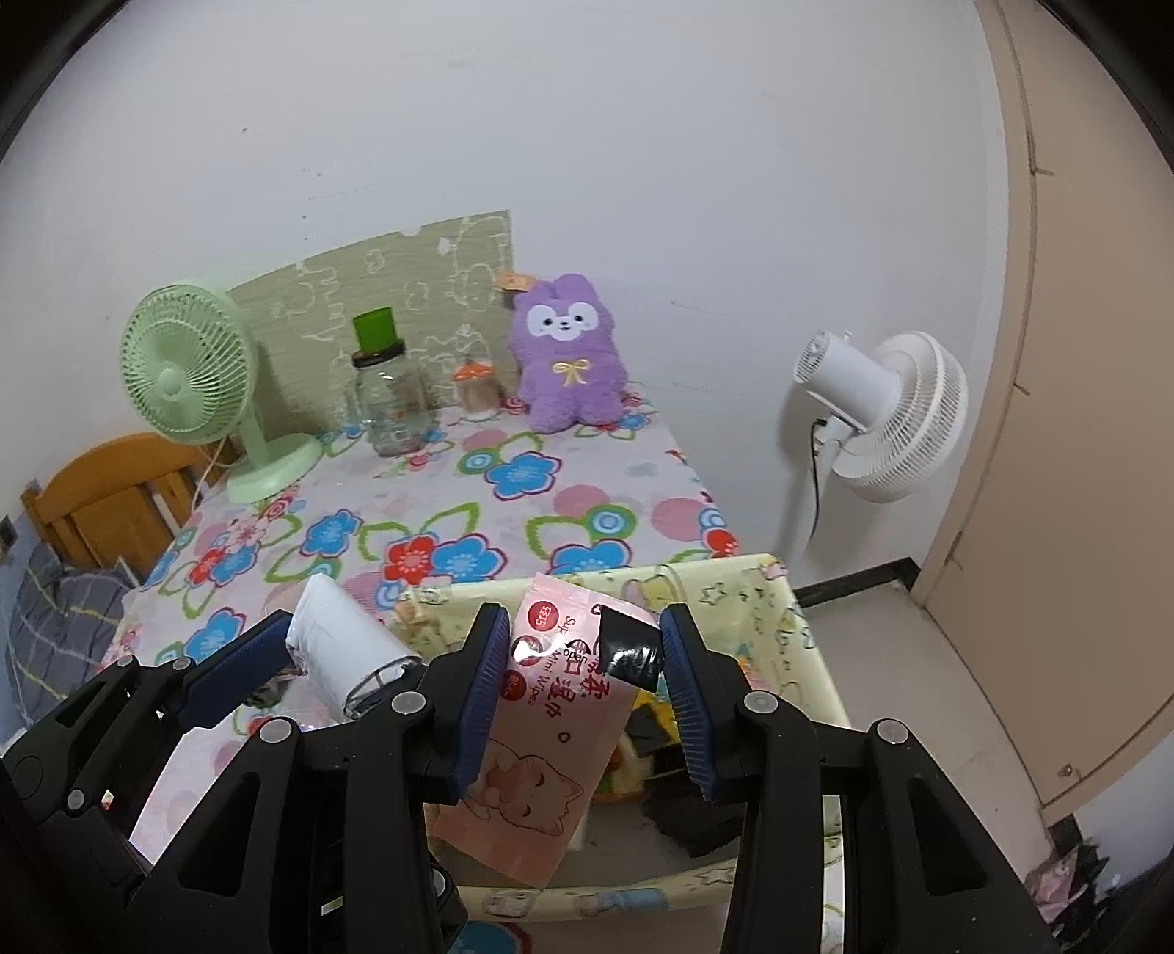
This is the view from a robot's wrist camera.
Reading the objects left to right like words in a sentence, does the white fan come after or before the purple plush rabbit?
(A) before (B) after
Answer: (B)
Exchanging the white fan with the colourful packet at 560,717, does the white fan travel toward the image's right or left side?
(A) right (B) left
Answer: (B)
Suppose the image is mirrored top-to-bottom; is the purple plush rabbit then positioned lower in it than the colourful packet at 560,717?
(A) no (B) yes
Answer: (B)
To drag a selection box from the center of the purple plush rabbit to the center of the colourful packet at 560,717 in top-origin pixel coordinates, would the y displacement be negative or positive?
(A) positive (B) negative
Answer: (A)
